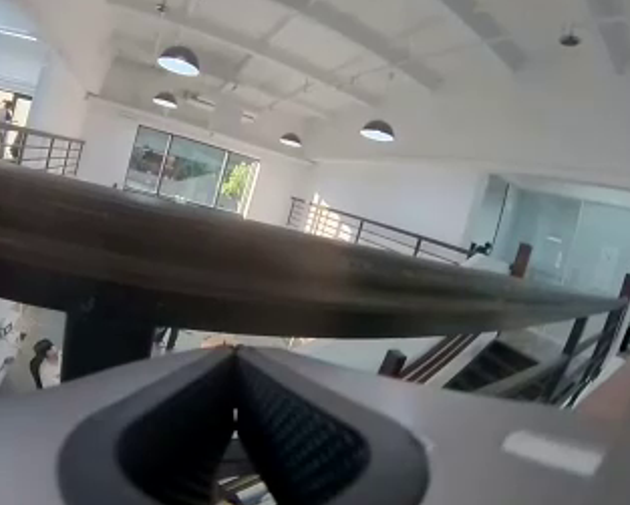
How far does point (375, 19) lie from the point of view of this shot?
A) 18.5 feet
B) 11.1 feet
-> B
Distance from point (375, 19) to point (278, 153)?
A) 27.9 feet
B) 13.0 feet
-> B
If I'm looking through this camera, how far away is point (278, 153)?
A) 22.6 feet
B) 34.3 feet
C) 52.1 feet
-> A
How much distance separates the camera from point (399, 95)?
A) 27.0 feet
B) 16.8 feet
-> B
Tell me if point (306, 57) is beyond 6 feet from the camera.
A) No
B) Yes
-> B
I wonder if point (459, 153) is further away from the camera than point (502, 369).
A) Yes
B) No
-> A
